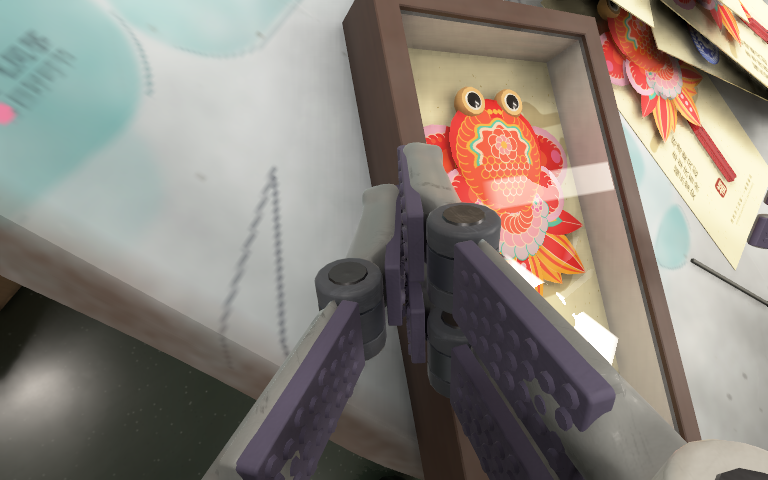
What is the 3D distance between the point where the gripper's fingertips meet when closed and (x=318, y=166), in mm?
126

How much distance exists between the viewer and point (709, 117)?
43.5cm

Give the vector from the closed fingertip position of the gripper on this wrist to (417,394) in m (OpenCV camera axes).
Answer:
(0.012, 0.085, 0.101)

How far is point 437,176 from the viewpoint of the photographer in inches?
4.28

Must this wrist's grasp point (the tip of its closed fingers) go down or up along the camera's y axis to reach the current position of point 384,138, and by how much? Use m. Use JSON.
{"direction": "up", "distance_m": 0.052}

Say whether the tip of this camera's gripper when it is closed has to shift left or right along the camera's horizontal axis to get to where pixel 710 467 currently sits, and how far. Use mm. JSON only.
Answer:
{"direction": "right", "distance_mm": 25}

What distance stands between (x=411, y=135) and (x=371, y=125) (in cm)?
3.4

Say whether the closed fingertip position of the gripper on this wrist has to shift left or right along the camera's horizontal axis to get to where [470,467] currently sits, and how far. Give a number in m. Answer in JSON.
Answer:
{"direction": "right", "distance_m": 0.035}

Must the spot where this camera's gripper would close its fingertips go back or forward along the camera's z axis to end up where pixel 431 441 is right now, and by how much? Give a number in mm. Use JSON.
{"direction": "forward", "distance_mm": 94}

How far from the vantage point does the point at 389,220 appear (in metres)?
0.12

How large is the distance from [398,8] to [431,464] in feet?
0.80

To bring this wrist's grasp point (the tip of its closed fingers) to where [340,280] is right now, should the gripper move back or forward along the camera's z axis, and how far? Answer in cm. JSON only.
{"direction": "back", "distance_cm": 3.9}

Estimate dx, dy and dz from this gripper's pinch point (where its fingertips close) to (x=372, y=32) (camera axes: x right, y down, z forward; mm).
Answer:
(-12, -109, 102)

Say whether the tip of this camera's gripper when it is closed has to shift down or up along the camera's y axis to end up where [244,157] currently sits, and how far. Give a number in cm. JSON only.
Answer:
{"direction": "up", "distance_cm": 4.0}

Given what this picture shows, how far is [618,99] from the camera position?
0.37m

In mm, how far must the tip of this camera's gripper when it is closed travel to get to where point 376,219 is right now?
16

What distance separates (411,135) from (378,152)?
0.03 metres

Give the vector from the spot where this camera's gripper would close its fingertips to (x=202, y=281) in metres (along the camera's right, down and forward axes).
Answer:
(-0.092, 0.022, 0.075)

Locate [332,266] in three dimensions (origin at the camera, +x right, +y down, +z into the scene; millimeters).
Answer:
(-12, 6, 98)

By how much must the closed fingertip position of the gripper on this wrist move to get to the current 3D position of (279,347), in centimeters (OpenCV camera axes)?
(-5.8, 5.6, 8.5)
